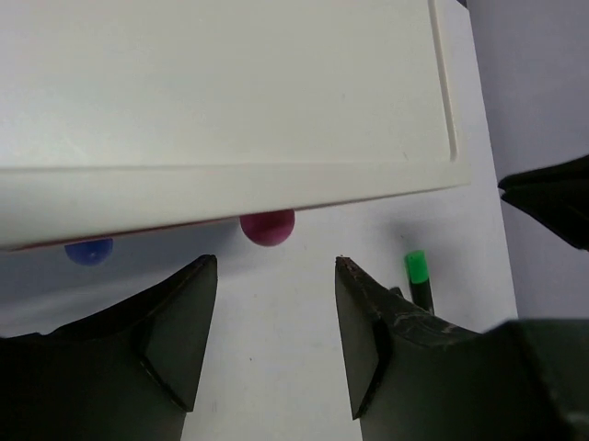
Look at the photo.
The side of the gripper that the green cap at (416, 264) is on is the right.
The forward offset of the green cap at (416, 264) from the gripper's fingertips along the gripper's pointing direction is 14.6 centimeters.
